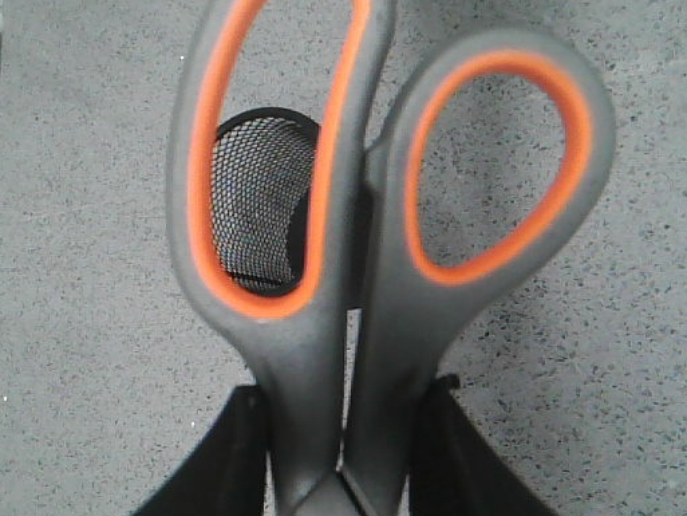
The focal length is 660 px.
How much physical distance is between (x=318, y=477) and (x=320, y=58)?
33.4cm

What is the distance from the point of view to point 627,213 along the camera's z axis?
1.029ft

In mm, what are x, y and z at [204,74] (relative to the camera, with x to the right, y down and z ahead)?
(-23, -30, 109)

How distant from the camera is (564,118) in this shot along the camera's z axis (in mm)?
118

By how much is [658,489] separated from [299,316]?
0.247m

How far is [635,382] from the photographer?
301 mm

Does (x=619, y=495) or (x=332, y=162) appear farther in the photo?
(x=619, y=495)

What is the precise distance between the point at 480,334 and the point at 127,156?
0.281 m

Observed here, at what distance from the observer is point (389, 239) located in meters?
0.112

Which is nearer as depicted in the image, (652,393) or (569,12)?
(652,393)

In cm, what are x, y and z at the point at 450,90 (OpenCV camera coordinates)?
(1.9, -2.9, 11.6)

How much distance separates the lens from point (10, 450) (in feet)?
1.546

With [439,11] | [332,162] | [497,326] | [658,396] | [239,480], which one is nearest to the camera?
[239,480]

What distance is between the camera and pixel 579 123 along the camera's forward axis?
0.378 feet

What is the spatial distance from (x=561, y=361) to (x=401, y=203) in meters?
0.233

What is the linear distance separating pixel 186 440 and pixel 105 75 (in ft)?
0.894

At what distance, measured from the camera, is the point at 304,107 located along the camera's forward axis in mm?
408

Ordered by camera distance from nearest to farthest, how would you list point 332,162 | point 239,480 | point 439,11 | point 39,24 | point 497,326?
point 239,480, point 332,162, point 497,326, point 439,11, point 39,24

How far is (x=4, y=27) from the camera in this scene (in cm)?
55.3

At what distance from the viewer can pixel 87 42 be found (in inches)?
19.89

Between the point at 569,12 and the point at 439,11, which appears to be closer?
the point at 569,12

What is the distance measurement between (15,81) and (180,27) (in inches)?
6.54

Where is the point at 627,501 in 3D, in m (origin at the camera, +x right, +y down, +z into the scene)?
(0.125, 0.108, 0.295)
